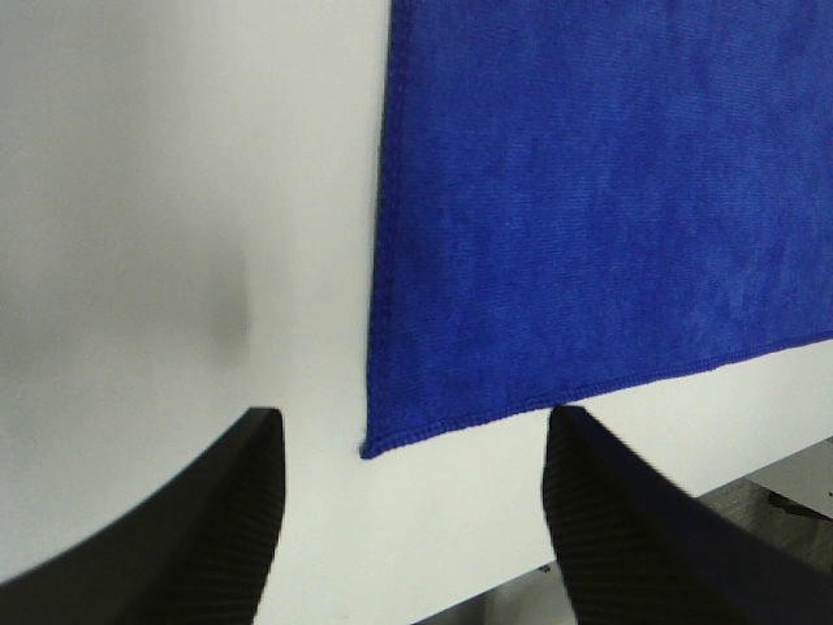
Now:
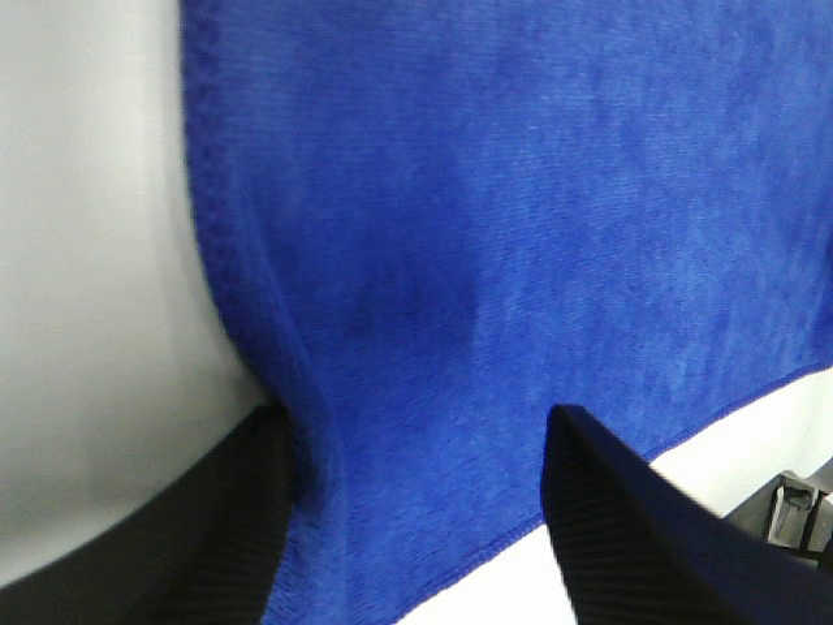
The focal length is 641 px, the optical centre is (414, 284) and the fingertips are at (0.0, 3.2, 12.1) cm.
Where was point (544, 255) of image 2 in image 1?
[629, 147]
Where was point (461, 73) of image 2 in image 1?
out of view
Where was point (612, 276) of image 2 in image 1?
[682, 181]
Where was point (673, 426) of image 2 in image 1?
[733, 342]
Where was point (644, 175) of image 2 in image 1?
[709, 99]
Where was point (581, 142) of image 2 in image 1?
[658, 58]
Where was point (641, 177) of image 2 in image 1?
[706, 100]
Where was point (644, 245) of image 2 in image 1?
[709, 161]
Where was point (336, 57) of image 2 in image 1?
out of view
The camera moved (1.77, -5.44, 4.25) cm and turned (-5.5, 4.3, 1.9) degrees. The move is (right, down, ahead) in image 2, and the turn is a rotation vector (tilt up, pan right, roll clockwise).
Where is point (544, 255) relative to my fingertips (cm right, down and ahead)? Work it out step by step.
Match in image 1: (629, 147)
Lens distortion: small
Corrected for the turn = (629, 147) rotated by (5.5, -4.3, -1.9) degrees = (576, 79)
Disparity in y = 79 - 255 = -176 px
Pixels from centre = 79 - 284 = -205 px
Depth = (focal length * move down - pixels from centre * move ahead) / disparity = (641 * (-5.44) - (-205) * 4.25) / (-176) = (-3487.04 - (-871.25)) / (-176) = -2615.79 / (-176) = 14.9 cm
Right of the camera = (x - centre x) * depth / focal length = (544 - 414) * 14.9 / 641 = 3.0 cm
Down from the camera = (y - centre y) * depth / focal length = (255 - 284) * 14.9 / 641 = -0.7 cm
Offset = (right, down, depth) - fingertips = (3.0, -0.7, 14.9) - (0.0, 3.2, 12.1) = (3.0, -3.9, 2.8) cm
Between the fingers? no
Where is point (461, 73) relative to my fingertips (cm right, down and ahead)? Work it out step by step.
Match in image 1: out of view, so can't triangulate
Depth ≈ 11.8 cm
Right of the camera = (x - centre x) * depth / focal length = (461 - 414) * 11.8 / 641 = 0.9 cm
Down from the camera = (y - centre y) * depth / focal length = (73 - 284) * 11.8 / 641 = -3.9 cm
Offset = (right, down, depth) - fingertips = (0.9, -3.9, 11.8) - (0.0, 3.2, 12.1) = (0.9, -7.1, -0.3) cm
Between the fingers? no
